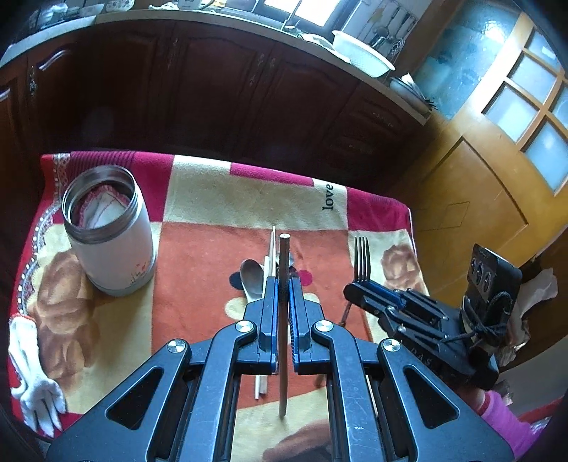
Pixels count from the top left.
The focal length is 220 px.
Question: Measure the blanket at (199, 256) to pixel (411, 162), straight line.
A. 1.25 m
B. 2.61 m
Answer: A. 1.25 m

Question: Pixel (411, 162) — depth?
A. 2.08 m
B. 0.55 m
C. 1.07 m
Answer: C. 1.07 m

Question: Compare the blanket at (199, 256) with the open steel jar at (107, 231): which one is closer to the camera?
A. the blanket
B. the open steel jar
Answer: B. the open steel jar

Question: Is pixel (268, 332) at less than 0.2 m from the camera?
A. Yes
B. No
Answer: A. Yes

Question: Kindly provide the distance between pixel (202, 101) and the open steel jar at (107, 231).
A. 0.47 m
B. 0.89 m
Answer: B. 0.89 m

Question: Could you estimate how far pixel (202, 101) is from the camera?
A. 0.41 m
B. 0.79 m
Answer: B. 0.79 m

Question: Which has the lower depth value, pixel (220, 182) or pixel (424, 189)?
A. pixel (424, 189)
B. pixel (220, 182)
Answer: B. pixel (220, 182)

